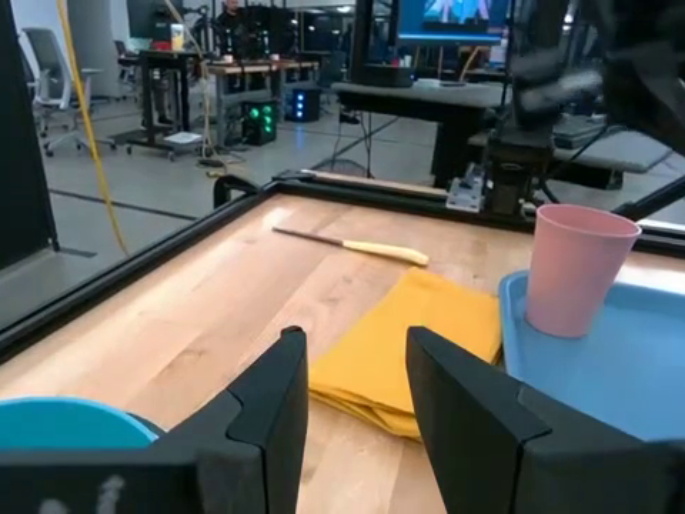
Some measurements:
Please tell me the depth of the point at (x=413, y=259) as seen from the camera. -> Seen from the camera, the point at (x=413, y=259) lies at a depth of 56.5 cm.
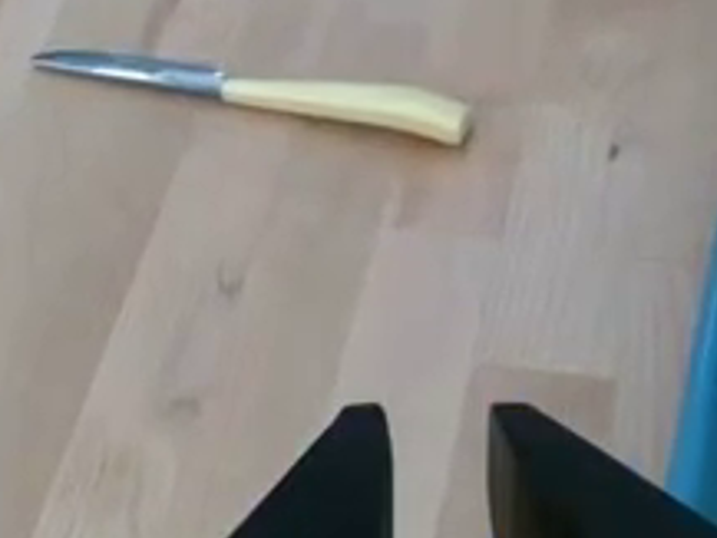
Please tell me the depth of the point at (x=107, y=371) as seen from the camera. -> Seen from the camera, the point at (x=107, y=371) lies at a depth of 40.2 cm.
